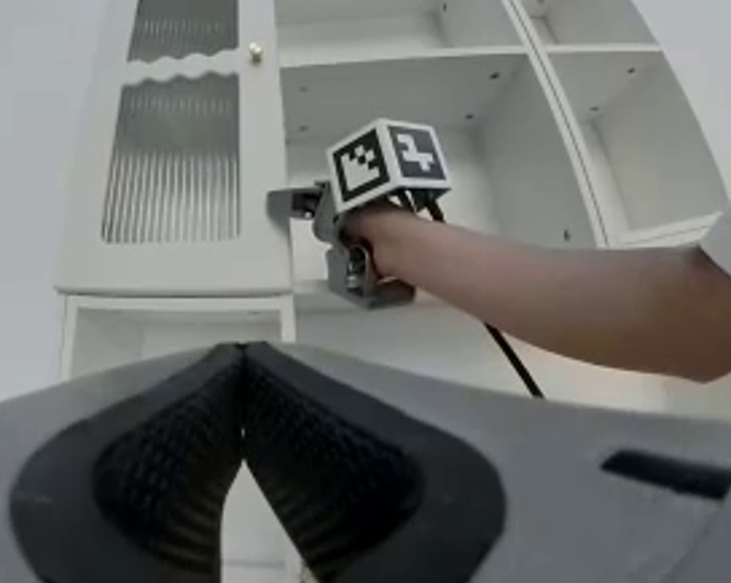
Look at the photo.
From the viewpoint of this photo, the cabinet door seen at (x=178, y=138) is 0.464m away.
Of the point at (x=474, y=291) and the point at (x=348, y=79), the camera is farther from the point at (x=348, y=79).
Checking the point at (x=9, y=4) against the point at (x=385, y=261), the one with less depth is the point at (x=385, y=261).
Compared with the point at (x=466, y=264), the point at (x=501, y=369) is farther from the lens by 0.427m.
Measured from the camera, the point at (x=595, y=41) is 0.773m away.
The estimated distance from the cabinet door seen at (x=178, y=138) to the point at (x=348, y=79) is 0.280m.
